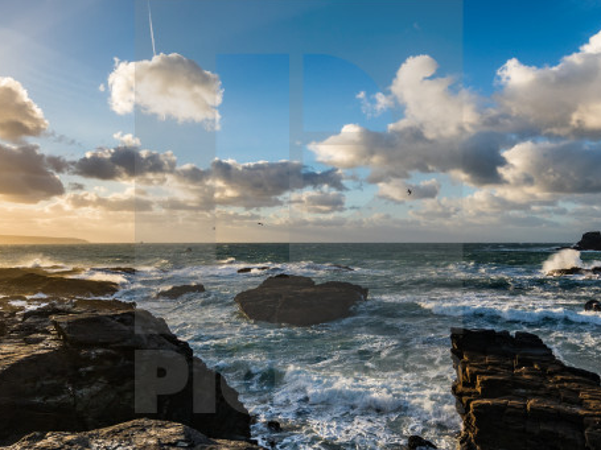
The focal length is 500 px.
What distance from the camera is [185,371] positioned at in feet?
48.6

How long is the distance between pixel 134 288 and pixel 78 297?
1073 centimetres

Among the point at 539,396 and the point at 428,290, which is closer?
the point at 539,396

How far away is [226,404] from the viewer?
1527cm

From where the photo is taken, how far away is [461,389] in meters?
16.4

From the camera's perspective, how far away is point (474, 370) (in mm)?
16256

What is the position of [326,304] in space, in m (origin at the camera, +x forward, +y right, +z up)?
(35.67, 1.78, -5.00)

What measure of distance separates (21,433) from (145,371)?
10.3ft

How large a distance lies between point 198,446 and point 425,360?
1659cm

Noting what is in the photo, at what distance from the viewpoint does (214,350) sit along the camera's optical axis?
2590cm

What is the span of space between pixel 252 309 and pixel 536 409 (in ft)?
81.4

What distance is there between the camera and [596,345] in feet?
85.5

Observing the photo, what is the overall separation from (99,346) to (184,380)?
2.43 metres

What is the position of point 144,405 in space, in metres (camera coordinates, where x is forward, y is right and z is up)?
(13.35, -3.85, -4.28)

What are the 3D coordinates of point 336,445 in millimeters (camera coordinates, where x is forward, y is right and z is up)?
(14373, 928, -5569)

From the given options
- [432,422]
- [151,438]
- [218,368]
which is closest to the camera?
[151,438]

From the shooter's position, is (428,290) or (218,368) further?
(428,290)

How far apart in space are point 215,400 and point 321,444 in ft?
9.98

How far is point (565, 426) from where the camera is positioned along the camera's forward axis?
41.1 ft

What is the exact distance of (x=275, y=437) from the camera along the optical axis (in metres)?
15.0

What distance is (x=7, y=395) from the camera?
38.3 ft

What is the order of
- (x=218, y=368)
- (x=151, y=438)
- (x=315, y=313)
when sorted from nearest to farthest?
(x=151, y=438) → (x=218, y=368) → (x=315, y=313)

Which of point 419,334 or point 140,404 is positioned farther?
point 419,334
